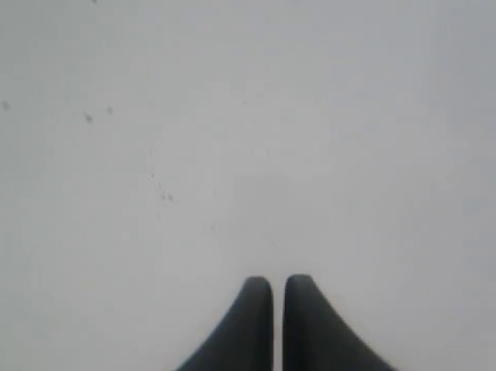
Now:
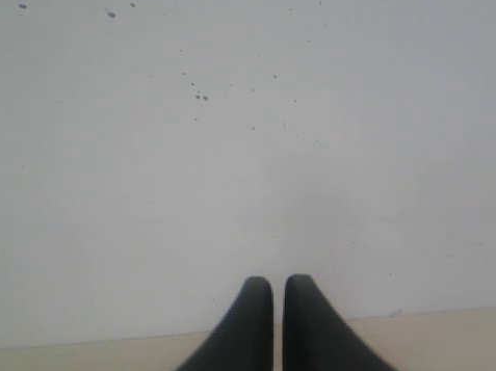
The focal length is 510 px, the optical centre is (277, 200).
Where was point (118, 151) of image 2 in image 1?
[81, 244]
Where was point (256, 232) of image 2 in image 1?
[205, 322]
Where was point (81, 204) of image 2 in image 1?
[40, 291]
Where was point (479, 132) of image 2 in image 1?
[412, 242]
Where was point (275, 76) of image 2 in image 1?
[233, 184]
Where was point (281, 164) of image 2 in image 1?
[233, 262]
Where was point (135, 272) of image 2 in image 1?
[85, 357]
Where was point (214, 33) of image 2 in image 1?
[182, 145]
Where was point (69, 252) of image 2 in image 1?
[23, 335]
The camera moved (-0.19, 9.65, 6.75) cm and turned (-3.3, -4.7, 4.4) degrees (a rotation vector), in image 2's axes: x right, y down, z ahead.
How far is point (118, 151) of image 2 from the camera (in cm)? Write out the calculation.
In image 1: (81, 244)
Lens distortion: small
With the camera's turn undone = (81, 244) rotated by (3.3, 4.7, -4.4) degrees = (131, 227)
Shift in y = 227 - 151 = 76 px
Pixels from centre = 227 - 200 = 27 px
Depth = (focal length * move down - pixels from centre * move ahead) / shift = (510 * 9.65 - 27 * 6.75) / 76 = (4921.5 - 182.25) / 76 = 4739.25 / 76 = 62.4 cm
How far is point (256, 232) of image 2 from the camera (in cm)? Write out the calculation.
In image 1: (205, 322)
Lens distortion: small
With the camera's turn undone = (205, 322) rotated by (3.3, 4.7, -4.4) degrees = (256, 294)
Shift in y = 294 - 232 = 62 px
Pixels from centre = 294 - 200 = 94 px
Depth = (focal length * move down - pixels from centre * move ahead) / shift = (510 * 9.65 - 94 * 6.75) / 62 = (4921.5 - 634.5) / 62 = 4287 / 62 = 69.1 cm
